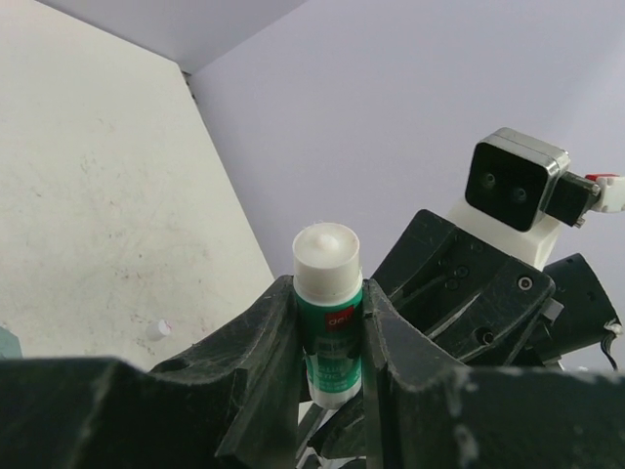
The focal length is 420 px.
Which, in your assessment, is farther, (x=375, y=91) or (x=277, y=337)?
(x=375, y=91)

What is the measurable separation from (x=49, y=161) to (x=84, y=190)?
46 millimetres

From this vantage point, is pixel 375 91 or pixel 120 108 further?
pixel 375 91

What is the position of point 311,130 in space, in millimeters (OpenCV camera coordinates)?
(-1, -209, 857)

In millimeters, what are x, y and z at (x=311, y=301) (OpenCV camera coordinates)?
(0, 18, 115)

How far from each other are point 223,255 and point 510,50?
629 millimetres

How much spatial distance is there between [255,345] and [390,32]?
0.830 meters

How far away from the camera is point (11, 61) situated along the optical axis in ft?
1.649

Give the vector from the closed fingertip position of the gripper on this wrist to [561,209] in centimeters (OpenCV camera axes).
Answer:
(11.9, -3.1, 5.5)

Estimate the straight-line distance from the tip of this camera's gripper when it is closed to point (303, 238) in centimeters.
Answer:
4.2

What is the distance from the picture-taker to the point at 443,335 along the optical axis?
0.591ft

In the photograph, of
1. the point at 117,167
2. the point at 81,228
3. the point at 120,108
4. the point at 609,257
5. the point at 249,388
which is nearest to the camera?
the point at 249,388

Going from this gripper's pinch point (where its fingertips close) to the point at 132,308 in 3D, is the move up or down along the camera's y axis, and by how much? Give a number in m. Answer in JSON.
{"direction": "down", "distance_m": 0.067}

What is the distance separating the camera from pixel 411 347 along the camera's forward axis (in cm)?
8.4

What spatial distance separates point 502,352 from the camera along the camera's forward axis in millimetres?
186

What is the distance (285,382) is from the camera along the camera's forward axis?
11.1 cm

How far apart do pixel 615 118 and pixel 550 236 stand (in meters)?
0.682

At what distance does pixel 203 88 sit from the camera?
0.918 metres

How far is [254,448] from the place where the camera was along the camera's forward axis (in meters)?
0.077

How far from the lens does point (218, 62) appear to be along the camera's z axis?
0.902 meters

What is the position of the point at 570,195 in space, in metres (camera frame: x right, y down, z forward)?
(0.128, -0.019, 0.199)

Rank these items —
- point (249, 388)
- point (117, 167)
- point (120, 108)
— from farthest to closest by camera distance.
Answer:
point (120, 108) > point (117, 167) > point (249, 388)

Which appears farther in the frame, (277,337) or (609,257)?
(609,257)

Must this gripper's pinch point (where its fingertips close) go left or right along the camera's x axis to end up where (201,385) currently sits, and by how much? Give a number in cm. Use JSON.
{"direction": "left", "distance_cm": 2.0}

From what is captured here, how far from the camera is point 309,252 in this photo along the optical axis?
4.29 inches

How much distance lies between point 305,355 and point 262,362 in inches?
2.26

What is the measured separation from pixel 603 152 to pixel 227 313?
2.330 ft
